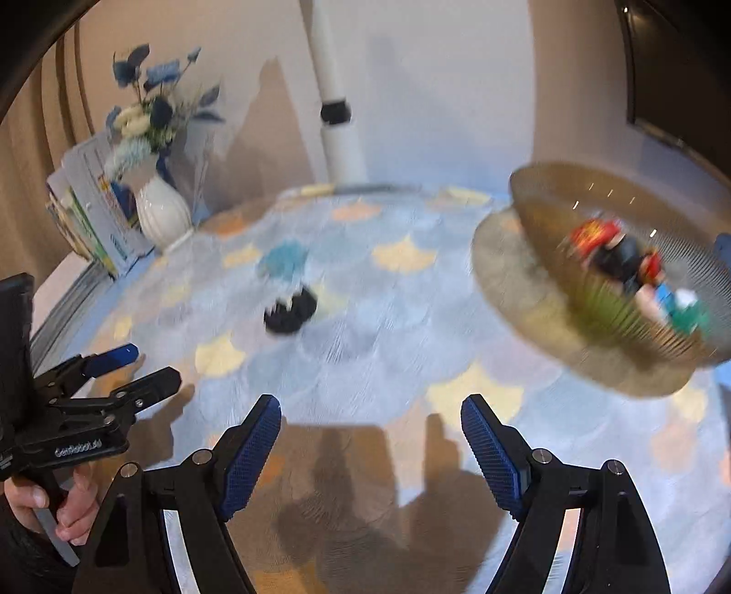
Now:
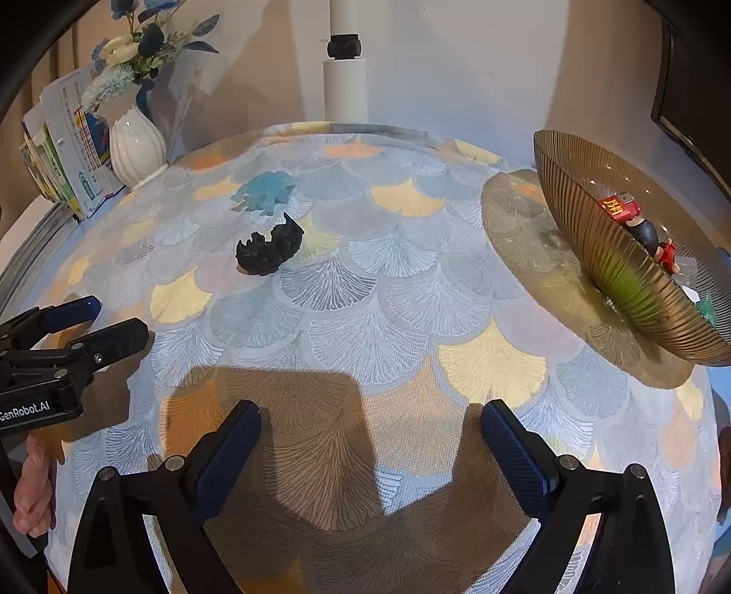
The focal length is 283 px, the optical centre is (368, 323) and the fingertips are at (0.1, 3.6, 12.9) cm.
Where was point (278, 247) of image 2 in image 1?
[298, 311]
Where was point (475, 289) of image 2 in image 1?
[461, 333]
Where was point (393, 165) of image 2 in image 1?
[392, 223]
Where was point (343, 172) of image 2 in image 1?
[348, 235]
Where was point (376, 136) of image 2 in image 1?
[375, 195]
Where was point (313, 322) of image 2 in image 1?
[328, 373]
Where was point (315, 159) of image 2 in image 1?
[324, 224]
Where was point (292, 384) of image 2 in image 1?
[312, 422]
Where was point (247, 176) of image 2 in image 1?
[267, 243]
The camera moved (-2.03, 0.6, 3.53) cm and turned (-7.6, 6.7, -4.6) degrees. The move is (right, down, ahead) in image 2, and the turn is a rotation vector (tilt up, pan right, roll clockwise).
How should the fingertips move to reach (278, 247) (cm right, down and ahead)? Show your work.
Match in image 1: (298, 311)
Lens distortion: too large to triangulate
Estimated depth ≈ 15.6 cm
Right of the camera ≈ -5.3 cm
Down from the camera ≈ -4.4 cm
From the fingertips = (right, down, depth) − fingertips = (-5.3, -4.4, 15.6) − (0.1, 3.6, 12.9) = (-5.4, -8.0, 2.7) cm
Between the fingers? no
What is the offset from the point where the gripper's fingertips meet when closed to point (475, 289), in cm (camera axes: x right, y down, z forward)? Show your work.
Match in image 1: (461, 333)
Lens distortion: small
Without the rotation = (461, 333) rotated by (7.6, -6.7, 4.6) degrees = (426, 302)
Parallax in x = 426 − 475 = -49 px
Pixels from centre = 426 − 368 = 58 px
Depth = (focal length × move right − pixels from centre × move ahead) / parallax = (283 × (-2.03) − 58 × 3.53) / (-49) = (-574.49 − 204.74) / (-49) = -779.23 / (-49) = 15.9 cm
Right of the camera ≈ 6.4 cm
Down from the camera ≈ -2.0 cm
From the fingertips = (right, down, depth) − fingertips = (6.4, -2.0, 15.9) − (0.1, 3.6, 12.9) = (6.3, -5.6, 3.0) cm
Between the fingers? no
